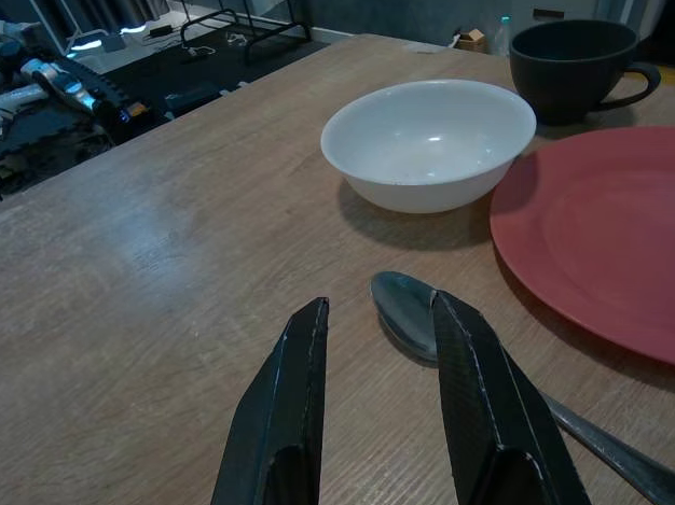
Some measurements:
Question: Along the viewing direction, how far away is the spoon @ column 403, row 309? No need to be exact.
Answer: ~25 cm.

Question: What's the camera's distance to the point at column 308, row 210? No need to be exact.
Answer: ~36 cm.

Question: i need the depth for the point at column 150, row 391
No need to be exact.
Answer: ~26 cm.

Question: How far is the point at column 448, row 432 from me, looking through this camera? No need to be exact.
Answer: ~9 cm.

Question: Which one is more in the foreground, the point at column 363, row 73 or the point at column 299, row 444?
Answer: The point at column 299, row 444.

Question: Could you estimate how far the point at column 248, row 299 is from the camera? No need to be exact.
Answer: ~30 cm.

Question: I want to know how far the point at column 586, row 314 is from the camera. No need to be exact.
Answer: ~23 cm.

